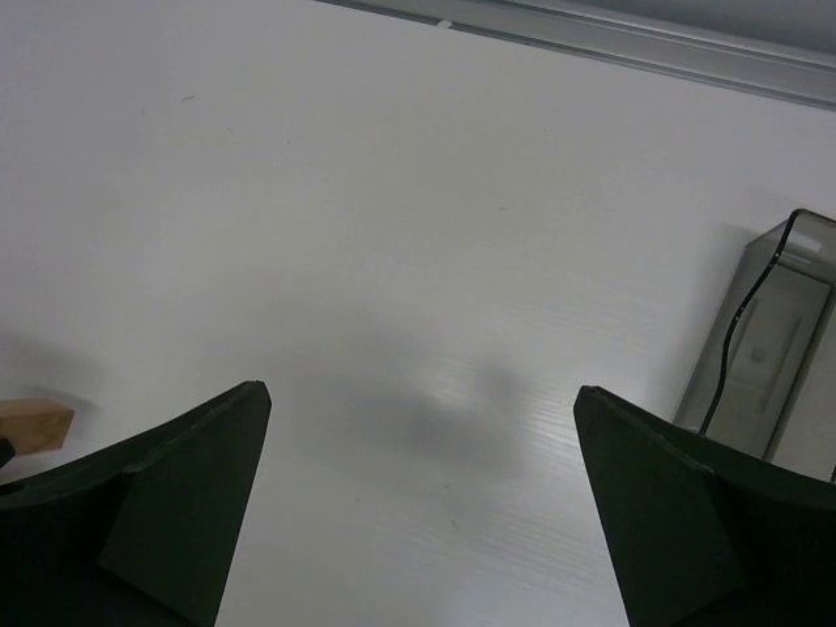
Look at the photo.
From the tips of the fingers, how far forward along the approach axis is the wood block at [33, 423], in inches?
3.6 in
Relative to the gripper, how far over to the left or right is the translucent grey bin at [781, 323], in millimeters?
Right 255 mm
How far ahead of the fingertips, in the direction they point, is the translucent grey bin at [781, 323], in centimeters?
15.1 cm
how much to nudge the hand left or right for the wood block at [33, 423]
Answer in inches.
Left 10.3 in
